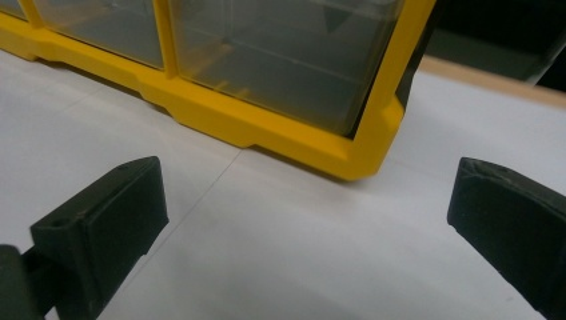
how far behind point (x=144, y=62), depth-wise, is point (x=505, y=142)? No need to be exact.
1 in.

